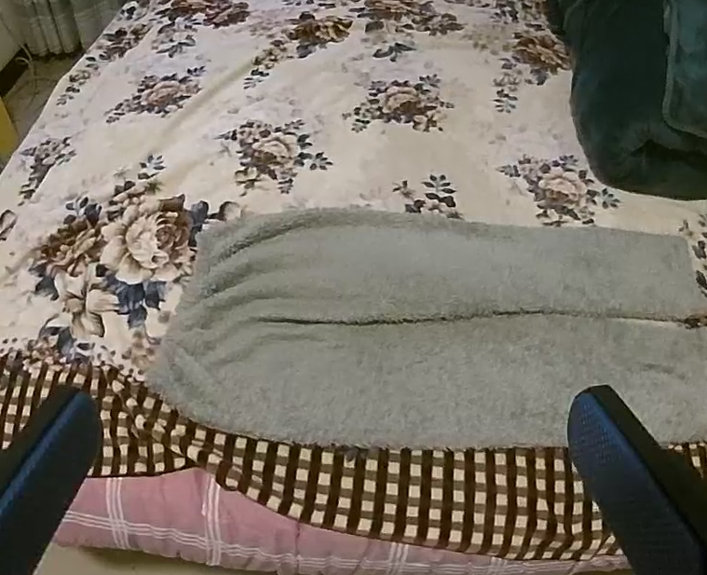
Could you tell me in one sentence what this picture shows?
A pair of fuzzy grey trousers lies flat on a bed with a floral cover, with a dark green folded blanket at the upper right and two dark gripper fingers in the foreground.
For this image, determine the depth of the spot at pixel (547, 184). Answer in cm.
105.6 cm
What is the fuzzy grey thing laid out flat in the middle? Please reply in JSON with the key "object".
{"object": "pair of trousers"}
